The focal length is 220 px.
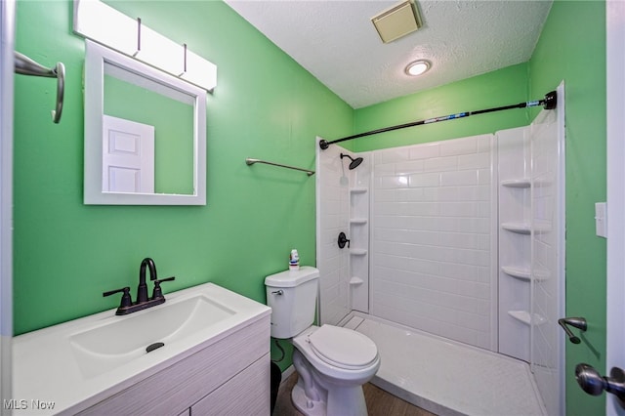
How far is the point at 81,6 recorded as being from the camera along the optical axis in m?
0.77

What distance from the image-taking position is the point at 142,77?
94cm

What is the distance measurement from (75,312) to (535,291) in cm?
232

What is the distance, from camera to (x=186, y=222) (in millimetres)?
1056

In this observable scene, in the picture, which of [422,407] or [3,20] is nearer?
[3,20]

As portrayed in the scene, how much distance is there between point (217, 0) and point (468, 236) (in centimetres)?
237

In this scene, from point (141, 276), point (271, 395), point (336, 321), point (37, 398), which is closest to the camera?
point (37, 398)

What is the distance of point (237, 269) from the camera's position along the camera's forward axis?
1277 millimetres

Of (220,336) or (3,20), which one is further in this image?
(220,336)

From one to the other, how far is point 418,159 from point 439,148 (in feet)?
0.62

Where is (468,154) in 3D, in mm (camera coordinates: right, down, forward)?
(1309, -447, 1874)

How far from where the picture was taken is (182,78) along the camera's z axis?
3.41 feet

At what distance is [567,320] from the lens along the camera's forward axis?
0.76 meters

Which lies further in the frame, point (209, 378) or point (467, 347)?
point (467, 347)

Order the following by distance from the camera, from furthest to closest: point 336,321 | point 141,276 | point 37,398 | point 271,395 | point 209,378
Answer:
point 336,321
point 271,395
point 141,276
point 209,378
point 37,398

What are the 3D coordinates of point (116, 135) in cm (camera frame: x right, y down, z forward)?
(-76, -28, 87)

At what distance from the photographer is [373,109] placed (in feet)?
7.80

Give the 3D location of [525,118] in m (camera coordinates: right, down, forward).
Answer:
(1.61, -0.67, 1.68)

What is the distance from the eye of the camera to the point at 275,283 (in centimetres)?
136

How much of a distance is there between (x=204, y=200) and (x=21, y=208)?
55 cm

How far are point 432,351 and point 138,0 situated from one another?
280 cm

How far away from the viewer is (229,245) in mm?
1240

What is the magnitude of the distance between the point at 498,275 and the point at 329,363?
153 centimetres
